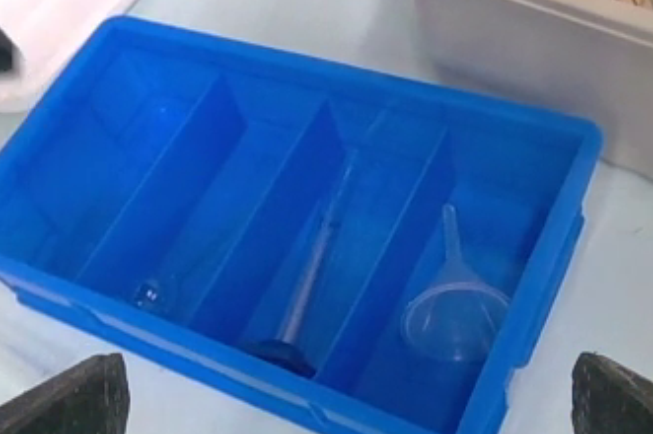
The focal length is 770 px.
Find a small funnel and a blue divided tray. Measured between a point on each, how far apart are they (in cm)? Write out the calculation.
Small funnel: at (450, 322), depth ≈ 42.6 cm
Blue divided tray: at (148, 212), depth ≈ 49.4 cm
Offset across the image ≈ 19.6 cm
Depth offset = 49.4 - 42.6 = 6.8 cm
Straight-line distance = √(offset across the image² + depth offset²) = √(19.6² + 6.8²) = 20.7 cm
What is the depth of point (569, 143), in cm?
41.3
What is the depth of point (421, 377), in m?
0.444
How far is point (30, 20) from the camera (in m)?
0.677
